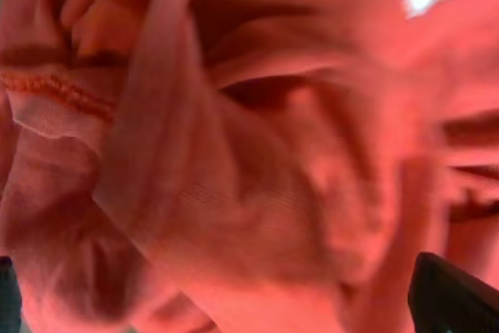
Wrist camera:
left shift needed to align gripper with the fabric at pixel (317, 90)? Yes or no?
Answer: No.
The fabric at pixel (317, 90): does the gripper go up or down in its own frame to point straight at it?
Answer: Up.
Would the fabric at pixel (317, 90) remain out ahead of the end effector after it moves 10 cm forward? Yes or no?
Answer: No.
